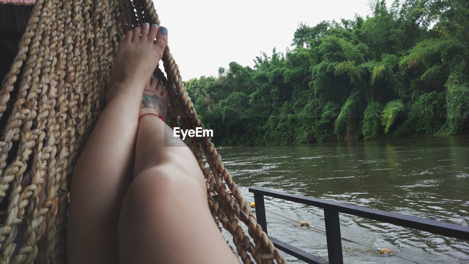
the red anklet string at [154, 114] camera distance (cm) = 111.8
